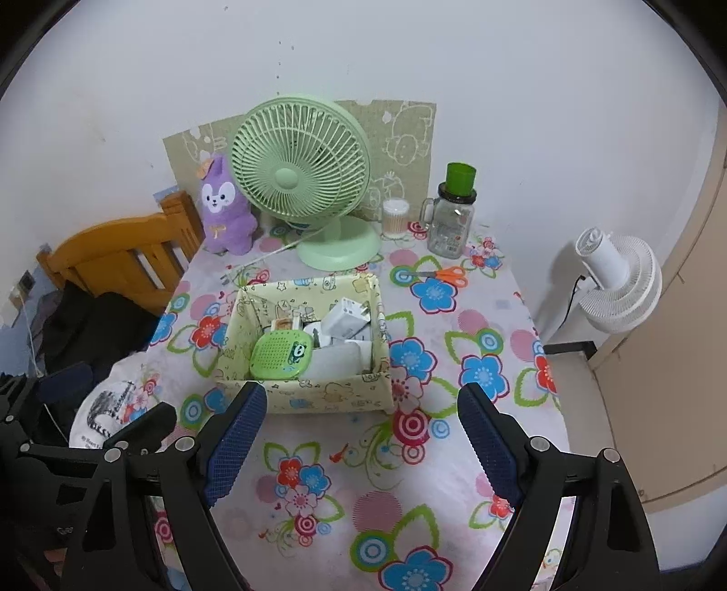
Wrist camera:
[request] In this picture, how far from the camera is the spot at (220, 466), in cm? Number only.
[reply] 6.9
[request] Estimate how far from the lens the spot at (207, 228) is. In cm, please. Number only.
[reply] 53.4
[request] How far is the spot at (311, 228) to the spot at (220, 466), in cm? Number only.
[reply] 57.1
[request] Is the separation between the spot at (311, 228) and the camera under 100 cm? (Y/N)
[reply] Y
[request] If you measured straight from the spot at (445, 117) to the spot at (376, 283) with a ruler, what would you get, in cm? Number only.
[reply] 39.1
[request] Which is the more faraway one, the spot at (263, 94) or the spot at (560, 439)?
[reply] spot at (263, 94)
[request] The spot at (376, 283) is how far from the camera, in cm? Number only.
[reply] 36.7
